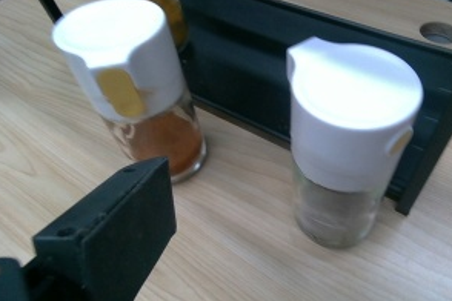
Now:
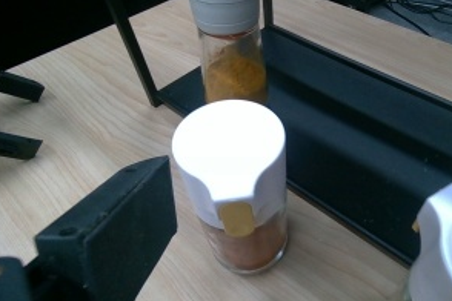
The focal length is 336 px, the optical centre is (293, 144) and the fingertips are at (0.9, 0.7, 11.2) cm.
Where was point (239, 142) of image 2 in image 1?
[120, 27]
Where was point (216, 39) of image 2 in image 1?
out of view
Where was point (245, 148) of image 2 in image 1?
[124, 30]
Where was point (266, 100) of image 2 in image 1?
[186, 35]
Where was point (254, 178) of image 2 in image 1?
[129, 49]
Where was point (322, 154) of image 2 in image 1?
[241, 79]
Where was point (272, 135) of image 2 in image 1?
[150, 20]
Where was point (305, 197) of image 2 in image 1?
[225, 115]
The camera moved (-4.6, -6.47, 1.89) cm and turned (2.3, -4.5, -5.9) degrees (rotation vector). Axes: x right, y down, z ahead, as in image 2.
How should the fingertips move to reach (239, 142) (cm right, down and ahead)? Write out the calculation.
Same point in image 1: (120, 27)
Lens distortion: small
With the camera's turn undone = (120, 27) rotated by (-2.3, 4.5, 5.9) degrees = (166, 31)
Parallax in y = 31 - 142 = -111 px
Pixels from centre = 31 - 144 = -113 px
Depth = (focal length * move down - pixels from centre * move ahead) / parallax = (336 * (-6.47) - (-113) * 1.89) / (-111) = (-2173.92 - (-213.57)) / (-111) = -1960.35 / (-111) = 17.7 cm
Right of the camera = (x - centre x) * depth / focal length = (239 - 293) * 17.7 / 336 = -2.8 cm
Down from the camera = (y - centre y) * depth / focal length = (142 - 144) * 17.7 / 336 = -0.1 cm
Offset = (right, down, depth) - fingertips = (-2.8, -0.1, 17.7) - (0.9, 0.7, 11.2) = (-3.7, -0.8, 6.5) cm
Between the fingers? no
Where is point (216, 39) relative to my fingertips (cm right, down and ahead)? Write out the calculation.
Same point in image 1: out of view, so can't triangulate
Depth by eye ~ 27.4 cm
Right of the camera = (x - centre x) * depth / focal length = (216 - 293) * 27.4 / 336 = -6.3 cm
Down from the camera = (y - centre y) * depth / focal length = (39 - 144) * 27.4 / 336 = -8.6 cm
Offset = (right, down, depth) - fingertips = (-6.3, -8.6, 27.4) - (0.9, 0.7, 11.2) = (-7.2, -9.3, 16.2) cm
Between the fingers? no
